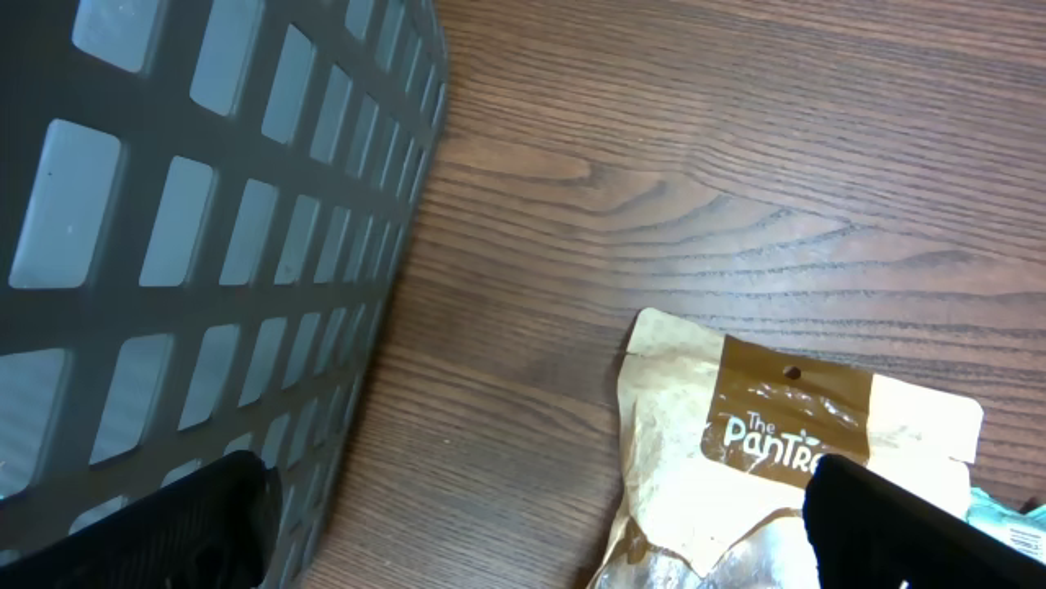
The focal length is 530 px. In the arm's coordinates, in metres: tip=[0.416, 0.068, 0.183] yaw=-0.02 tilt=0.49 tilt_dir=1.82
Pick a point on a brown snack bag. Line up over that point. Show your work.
Brown snack bag: pixel (739, 409)
Spot straight below the gripper: (572, 367)
Error right in the image ≈ 0.077 m
Error up in the image ≈ -0.014 m
Image right, in the arm's axes = (cos(yaw), sin(yaw)) = (cos(-0.02), sin(-0.02)) = (1.000, -0.020)
Image up, in the arm's axes = (-sin(yaw), cos(yaw)) = (0.020, 1.000)
Move = error right * image right + error up * image up = 0.077 * (1.000, -0.020) + (-0.014) * (0.020, 1.000) = (0.077, -0.016) m
Target = tip + move = (0.416, 0.068) + (0.077, -0.016) = (0.493, 0.052) m
Distance to move = sqrt(0.077^2 + (-0.016)^2) = 0.079 m
Lined up before moving (within 0.02 m)? 0.079 >= 0.02, so no
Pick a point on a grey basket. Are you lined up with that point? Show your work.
Grey basket: pixel (223, 123)
Spot straight below the gripper: (572, 367)
Error right in the image ≈ -0.067 m
Error up in the image ≈ 0.071 m
Image right, in the arm's axes = (cos(yaw), sin(yaw)) = (cos(-0.02), sin(-0.02)) = (1.000, -0.020)
Image up, in the arm's axes = (-sin(yaw), cos(yaw)) = (0.020, 1.000)
Move = error right * image right + error up * image up = -0.067 * (1.000, -0.020) + 0.071 * (0.020, 1.000) = (-0.066, 0.072) m
Target = tip + move = (0.416, 0.068) + (-0.066, 0.072) = (0.350, 0.140) m
Distance to move = sqrt((-0.066)^2 + 0.072^2) = 0.098 m
Lined up (within 0.02 m)? 0.098 >= 0.02, so no
